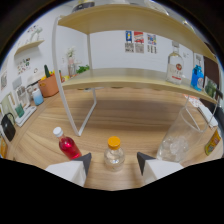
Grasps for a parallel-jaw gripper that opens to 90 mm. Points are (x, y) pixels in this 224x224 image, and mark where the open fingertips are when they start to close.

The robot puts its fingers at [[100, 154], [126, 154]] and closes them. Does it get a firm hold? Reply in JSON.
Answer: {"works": true}

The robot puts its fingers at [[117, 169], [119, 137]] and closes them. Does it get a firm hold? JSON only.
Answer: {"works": true}

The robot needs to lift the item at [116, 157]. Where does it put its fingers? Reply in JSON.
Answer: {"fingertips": [[102, 157], [125, 146]]}

